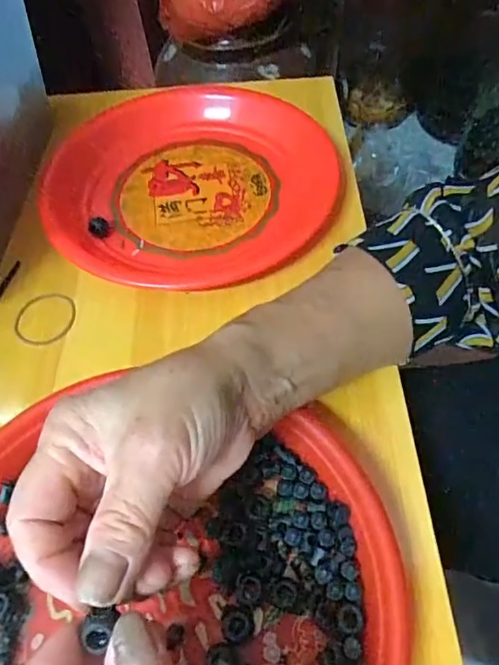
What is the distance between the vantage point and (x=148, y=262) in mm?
388

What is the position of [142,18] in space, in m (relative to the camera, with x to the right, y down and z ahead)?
(-0.188, -0.553, 0.931)

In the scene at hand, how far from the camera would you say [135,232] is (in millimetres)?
409

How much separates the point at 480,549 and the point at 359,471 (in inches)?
7.33

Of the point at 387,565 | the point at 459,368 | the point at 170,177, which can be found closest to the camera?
the point at 387,565

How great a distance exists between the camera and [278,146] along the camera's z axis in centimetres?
45.0

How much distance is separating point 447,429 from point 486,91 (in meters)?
0.795

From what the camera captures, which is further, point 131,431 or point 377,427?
point 377,427

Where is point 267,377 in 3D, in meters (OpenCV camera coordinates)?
(0.008, 0.021, 0.242)

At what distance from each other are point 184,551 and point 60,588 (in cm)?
4.7

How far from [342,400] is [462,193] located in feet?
0.471

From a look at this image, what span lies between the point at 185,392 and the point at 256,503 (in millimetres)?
106

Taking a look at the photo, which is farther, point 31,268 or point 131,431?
point 31,268

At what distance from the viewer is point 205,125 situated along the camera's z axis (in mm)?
474

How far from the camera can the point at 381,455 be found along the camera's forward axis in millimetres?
305

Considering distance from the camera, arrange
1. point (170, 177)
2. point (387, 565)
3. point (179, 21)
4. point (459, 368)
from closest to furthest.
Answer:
point (387, 565) < point (459, 368) < point (170, 177) < point (179, 21)

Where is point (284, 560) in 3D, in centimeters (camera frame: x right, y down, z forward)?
(1.8, 11.4, 26.5)

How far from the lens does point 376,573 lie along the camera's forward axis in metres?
0.254

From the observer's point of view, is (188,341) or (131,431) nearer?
(131,431)

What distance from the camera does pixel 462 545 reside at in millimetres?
393

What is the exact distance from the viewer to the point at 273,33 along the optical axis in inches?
33.61

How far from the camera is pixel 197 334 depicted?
380 mm

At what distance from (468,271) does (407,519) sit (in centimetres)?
14.6
